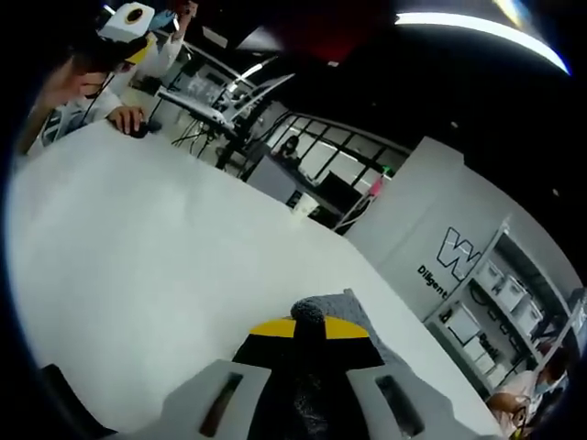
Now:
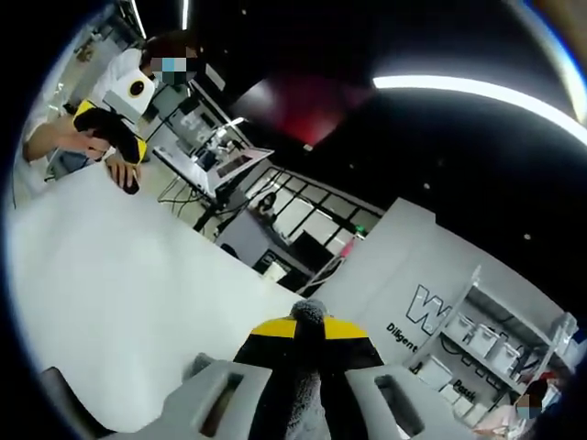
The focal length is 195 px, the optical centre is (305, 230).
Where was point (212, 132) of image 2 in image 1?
[222, 90]
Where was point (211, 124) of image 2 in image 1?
[219, 82]
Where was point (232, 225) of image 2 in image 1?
[256, 172]
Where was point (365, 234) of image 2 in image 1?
[392, 174]
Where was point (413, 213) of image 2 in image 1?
[440, 153]
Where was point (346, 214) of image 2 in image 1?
[371, 154]
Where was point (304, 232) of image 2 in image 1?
[331, 173]
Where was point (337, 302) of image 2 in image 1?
[368, 242]
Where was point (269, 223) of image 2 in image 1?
[294, 166]
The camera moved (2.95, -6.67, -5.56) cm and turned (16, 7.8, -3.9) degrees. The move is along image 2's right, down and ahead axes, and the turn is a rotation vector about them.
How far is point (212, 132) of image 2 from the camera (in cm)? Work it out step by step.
Same point in image 1: (222, 90)
Lens distortion: too large to triangulate
Estimated depth ≈ 525.6 cm
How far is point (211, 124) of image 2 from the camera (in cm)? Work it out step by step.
Same point in image 1: (219, 82)
Lens distortion: too large to triangulate
Estimated depth ≈ 514.9 cm
